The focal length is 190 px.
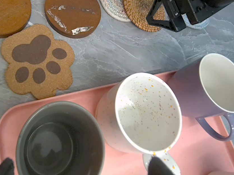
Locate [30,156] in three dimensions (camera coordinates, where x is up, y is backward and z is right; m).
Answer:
(-0.086, -0.251, -0.117)

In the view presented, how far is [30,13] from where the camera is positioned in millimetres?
300

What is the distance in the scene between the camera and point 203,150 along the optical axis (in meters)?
0.382

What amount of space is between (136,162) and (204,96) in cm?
13.8

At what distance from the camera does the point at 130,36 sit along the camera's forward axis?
0.389m

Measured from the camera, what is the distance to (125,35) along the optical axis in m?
0.384

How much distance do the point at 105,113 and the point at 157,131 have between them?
80mm

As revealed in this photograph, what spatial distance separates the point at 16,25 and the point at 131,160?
0.277 meters

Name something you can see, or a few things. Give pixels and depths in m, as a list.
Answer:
- tall grey mug (60, 152): 0.272 m
- paw-shaped coaster (37, 60): 0.291 m

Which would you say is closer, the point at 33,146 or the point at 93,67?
the point at 33,146

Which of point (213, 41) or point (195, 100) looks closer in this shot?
point (195, 100)

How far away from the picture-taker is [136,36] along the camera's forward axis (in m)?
0.395

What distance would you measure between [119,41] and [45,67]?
155 millimetres

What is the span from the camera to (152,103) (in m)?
0.301

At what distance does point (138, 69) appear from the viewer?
1.230 ft

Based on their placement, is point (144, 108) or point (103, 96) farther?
point (144, 108)

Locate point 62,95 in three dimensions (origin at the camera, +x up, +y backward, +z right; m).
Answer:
(-0.011, -0.287, -0.085)

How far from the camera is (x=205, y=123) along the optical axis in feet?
1.193
